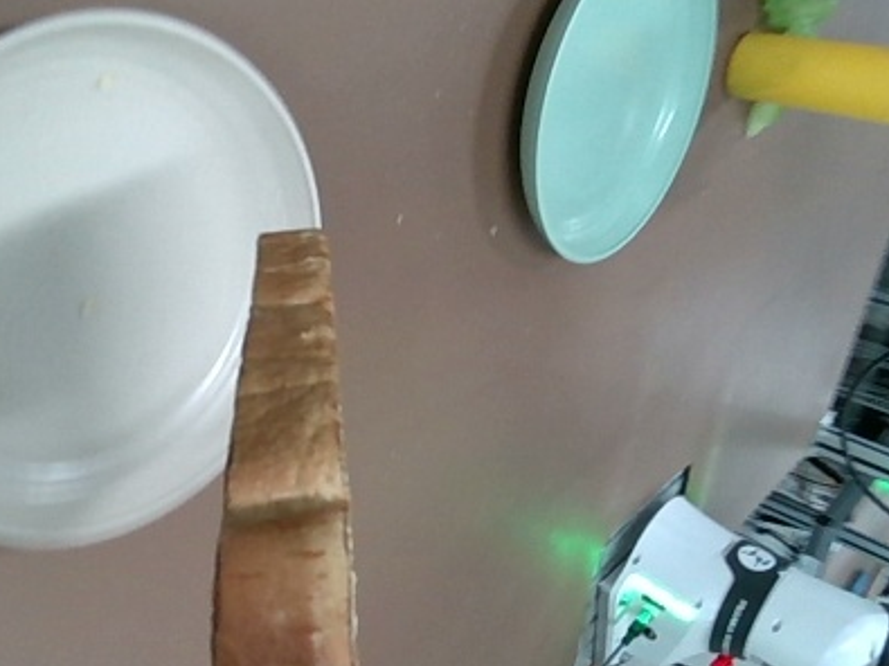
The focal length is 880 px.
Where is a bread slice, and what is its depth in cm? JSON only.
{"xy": [286, 664], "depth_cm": 11.2}
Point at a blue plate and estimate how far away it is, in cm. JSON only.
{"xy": [626, 57], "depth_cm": 55.3}
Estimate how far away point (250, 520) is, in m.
0.120
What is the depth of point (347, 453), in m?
0.511
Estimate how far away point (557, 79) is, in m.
0.502
